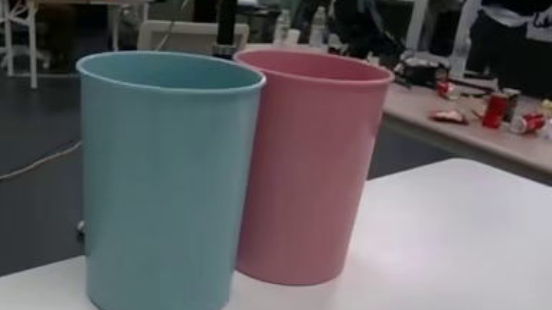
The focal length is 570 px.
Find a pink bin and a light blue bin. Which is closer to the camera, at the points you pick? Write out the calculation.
Pink bin: pixel (314, 137), depth ~ 53.2 cm
Light blue bin: pixel (166, 163), depth ~ 44.9 cm
Compare the depths: 44.9 < 53.2
Answer: light blue bin
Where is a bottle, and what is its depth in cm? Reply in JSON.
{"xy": [284, 22], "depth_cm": 265.5}
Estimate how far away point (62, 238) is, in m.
2.507
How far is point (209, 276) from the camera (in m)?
0.522
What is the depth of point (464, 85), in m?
2.308
